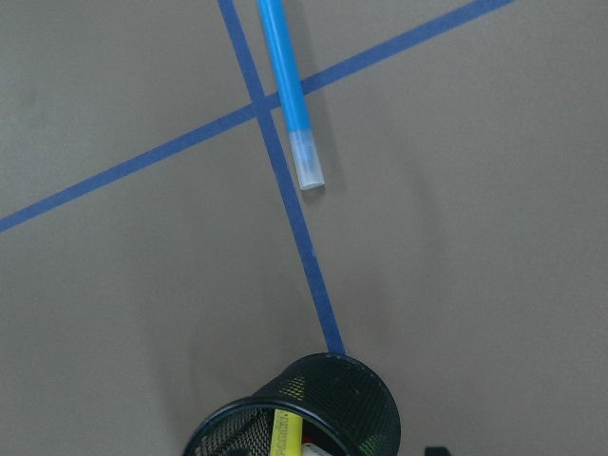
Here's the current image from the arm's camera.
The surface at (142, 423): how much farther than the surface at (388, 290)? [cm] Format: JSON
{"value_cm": 4.7}
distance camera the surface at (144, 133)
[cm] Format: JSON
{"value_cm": 31.8}
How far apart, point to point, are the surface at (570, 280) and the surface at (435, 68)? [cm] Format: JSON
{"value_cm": 14.0}
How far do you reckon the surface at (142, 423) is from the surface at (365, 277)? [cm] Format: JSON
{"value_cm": 19.0}
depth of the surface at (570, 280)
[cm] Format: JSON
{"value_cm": 23.4}
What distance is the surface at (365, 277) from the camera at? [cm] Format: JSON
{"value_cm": 26.6}
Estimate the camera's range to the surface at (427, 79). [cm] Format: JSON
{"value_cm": 26.1}
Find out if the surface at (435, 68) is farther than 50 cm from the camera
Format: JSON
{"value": false}
